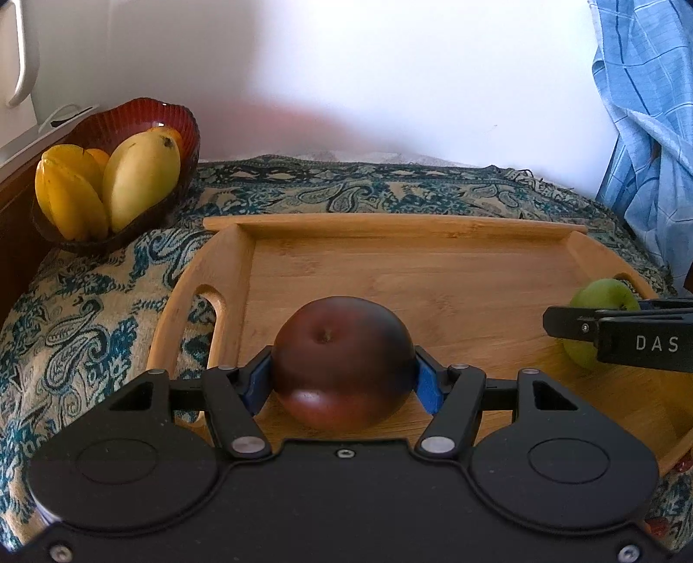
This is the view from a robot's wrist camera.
- Assess: is the dark red apple at pixel (345, 368) too wide for a finger spread of 2 cm?
= Yes
- To get to the dark red apple at pixel (345, 368), must the wooden tray at pixel (470, 286) move right or left in the picture?
= left
- Horizontally, relative to the dark red apple at pixel (345, 368), is the green apple at pixel (602, 294) left or right in the picture?
= right
- To reach the dark red apple at pixel (345, 368), which is stationary, would the wooden tray at pixel (470, 286) move closer to the camera or farther from the camera?
= closer
- which direction in depth does the wooden tray at pixel (470, 286) travel to get to the green apple at pixel (602, 294): farther from the camera or closer to it?
= closer
